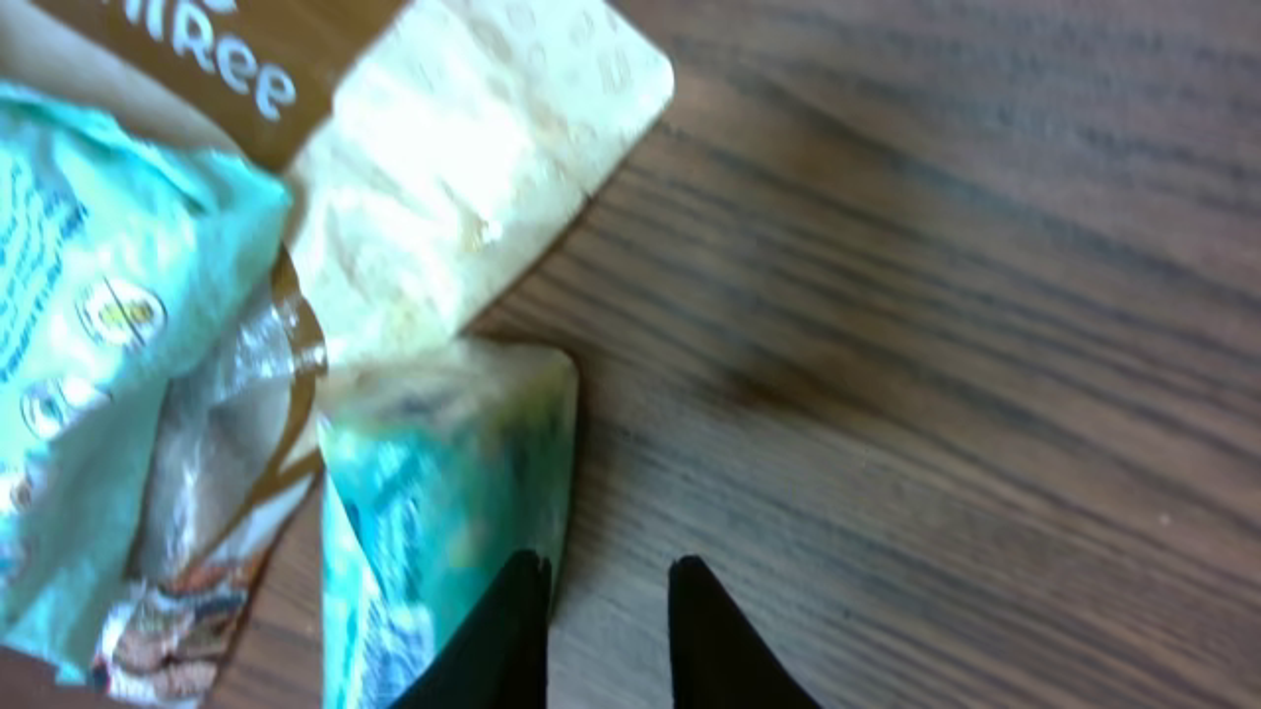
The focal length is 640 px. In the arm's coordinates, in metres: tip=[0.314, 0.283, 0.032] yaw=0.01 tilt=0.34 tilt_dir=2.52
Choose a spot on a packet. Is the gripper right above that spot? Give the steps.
Packet: at (142, 225)
Where the gripper would land: (677, 479)
Error right in the picture ~ -0.077 m
Error up in the picture ~ 0.052 m
Picture right, in the arm's axes = (cos(yaw), sin(yaw)) = (cos(0.01), sin(0.01)) = (1.000, 0.010)
Picture up, in the arm's axes = (-sin(yaw), cos(yaw)) = (-0.010, 1.000)
Move = error right * picture right + error up * picture up = -0.077 * (1.000, 0.010) + 0.052 * (-0.010, 1.000) = (-0.078, 0.051) m
New position = tip + move = (0.314, 0.283) + (-0.078, 0.051) = (0.236, 0.334) m
Distance to move = sqrt((-0.078)**2 + 0.051**2) = 0.093 m
Lined up (within 0.02 m)? 0.093 >= 0.02, so no
